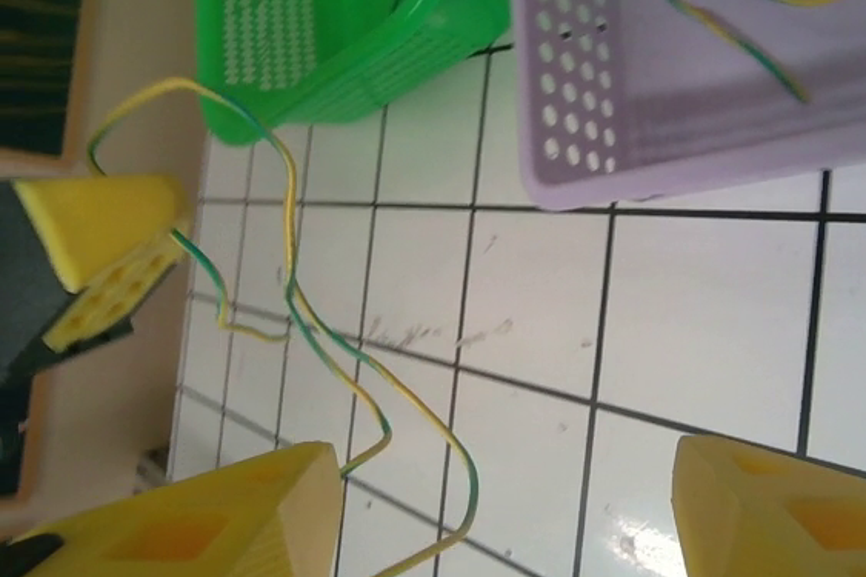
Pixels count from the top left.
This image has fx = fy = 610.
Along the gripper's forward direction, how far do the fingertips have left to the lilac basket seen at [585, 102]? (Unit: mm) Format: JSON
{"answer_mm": 224}
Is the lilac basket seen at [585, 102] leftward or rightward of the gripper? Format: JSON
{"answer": "right"}
